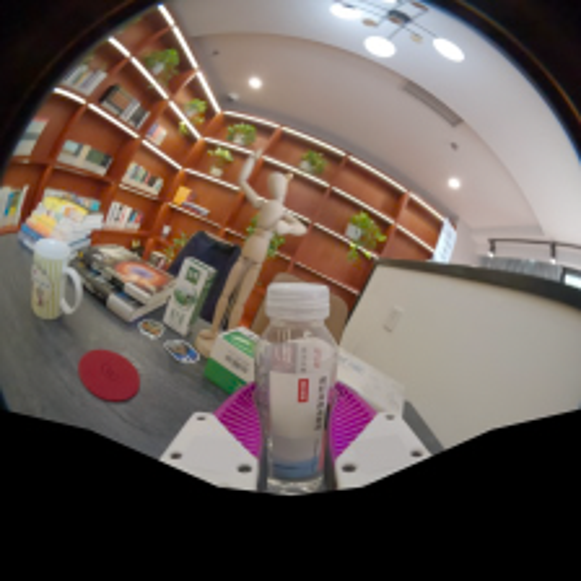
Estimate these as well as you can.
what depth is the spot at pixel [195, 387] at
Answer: Looks like 10.4 inches.
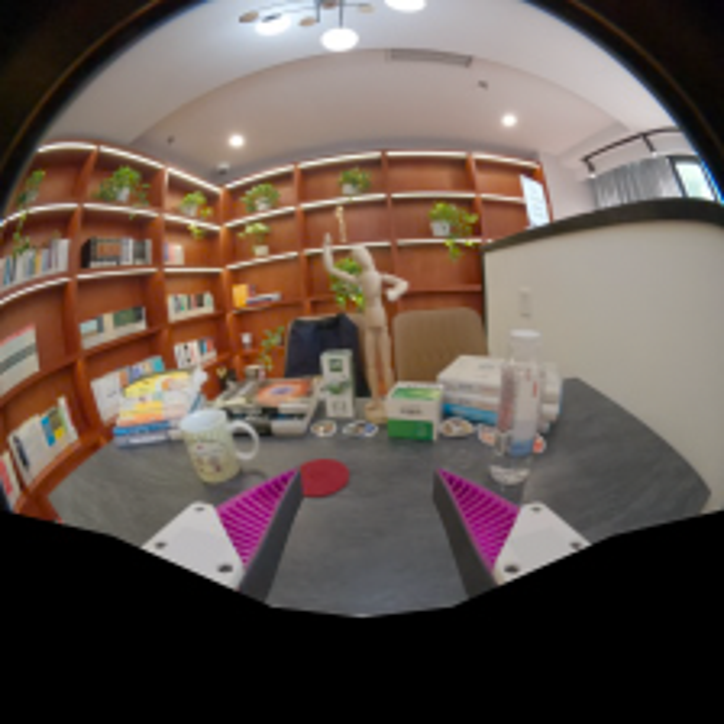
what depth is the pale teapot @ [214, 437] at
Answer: Looks like 13.7 inches.
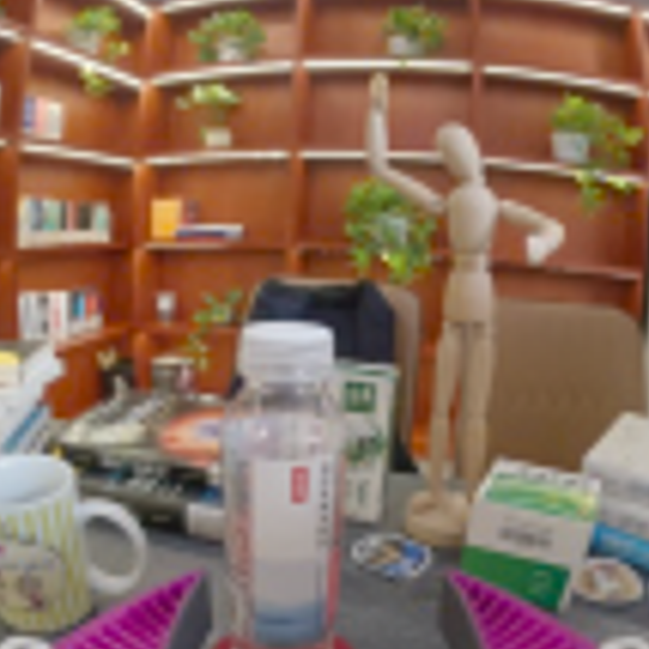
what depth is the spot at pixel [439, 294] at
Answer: Looks like 92.0 inches.
